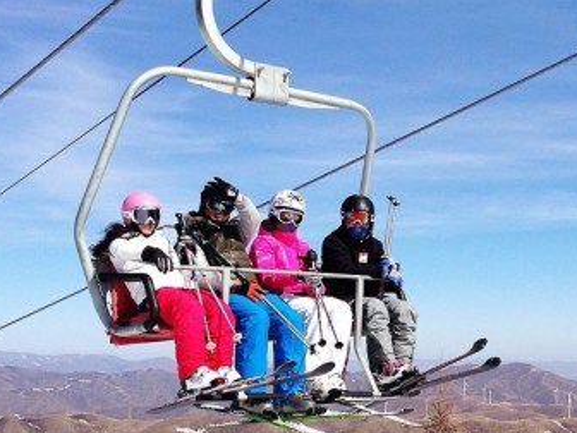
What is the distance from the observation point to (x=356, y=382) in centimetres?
990

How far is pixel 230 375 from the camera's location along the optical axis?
9.21 meters

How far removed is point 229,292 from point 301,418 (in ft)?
4.54

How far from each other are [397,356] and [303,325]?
3.30ft

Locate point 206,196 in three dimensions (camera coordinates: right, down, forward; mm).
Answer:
(-788, -189, 10006)

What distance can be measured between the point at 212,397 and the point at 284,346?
1.10 metres

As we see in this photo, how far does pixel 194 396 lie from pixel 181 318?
726 millimetres

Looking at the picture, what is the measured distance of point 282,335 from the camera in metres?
9.98

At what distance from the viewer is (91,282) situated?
8.62m

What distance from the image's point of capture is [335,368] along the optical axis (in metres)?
8.92

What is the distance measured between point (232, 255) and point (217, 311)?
0.76m

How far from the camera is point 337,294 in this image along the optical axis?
10185 mm

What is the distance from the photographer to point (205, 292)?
9558 millimetres

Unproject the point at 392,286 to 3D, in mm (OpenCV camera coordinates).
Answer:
(1049, 707, 10053)

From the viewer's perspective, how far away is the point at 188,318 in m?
9.26

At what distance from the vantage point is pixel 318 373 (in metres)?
8.75

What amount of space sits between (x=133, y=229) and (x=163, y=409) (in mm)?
1936

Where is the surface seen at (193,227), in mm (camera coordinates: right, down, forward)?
(-917, 114, 9974)
